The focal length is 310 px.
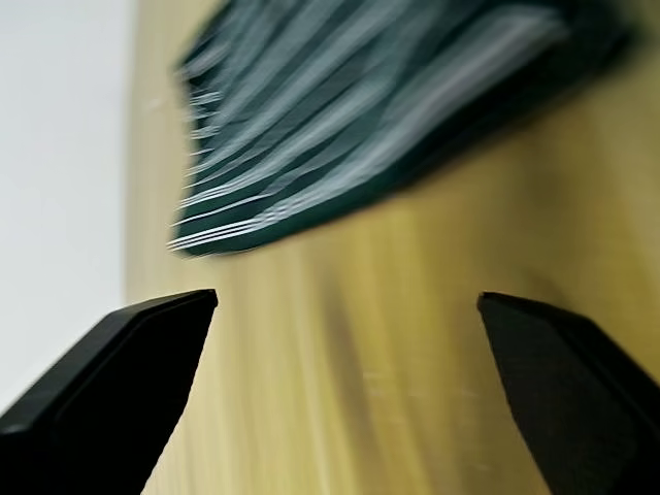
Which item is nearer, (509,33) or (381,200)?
(509,33)

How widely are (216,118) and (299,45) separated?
0.133 metres

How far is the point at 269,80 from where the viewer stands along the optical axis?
23.2 cm

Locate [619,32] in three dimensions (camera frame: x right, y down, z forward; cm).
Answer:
(8.4, -6.9, 8.9)

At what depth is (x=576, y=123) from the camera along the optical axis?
96 millimetres

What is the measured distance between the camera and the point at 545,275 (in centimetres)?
10.1

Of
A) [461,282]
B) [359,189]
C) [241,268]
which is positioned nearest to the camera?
[461,282]

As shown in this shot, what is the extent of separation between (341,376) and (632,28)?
0.172m

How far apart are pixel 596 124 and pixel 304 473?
0.213m

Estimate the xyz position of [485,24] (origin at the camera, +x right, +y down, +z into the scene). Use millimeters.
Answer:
(56, -91, 116)

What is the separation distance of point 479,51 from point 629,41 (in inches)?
1.82

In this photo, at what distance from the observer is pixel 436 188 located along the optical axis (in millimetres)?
130

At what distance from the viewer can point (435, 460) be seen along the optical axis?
0.127 m

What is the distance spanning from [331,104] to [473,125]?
9.0 centimetres

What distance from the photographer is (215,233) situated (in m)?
0.278

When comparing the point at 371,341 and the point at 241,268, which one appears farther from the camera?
the point at 241,268

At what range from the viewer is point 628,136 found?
0.284 ft

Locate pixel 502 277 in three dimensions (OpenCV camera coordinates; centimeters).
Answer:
(5.9, 0.4, 11.0)

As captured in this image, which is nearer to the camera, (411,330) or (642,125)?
(642,125)

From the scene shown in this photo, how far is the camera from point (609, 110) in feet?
0.295

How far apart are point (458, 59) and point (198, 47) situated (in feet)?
1.140

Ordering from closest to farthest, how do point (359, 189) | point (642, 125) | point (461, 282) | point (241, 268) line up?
point (642, 125), point (461, 282), point (359, 189), point (241, 268)

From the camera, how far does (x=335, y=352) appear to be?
17.1cm
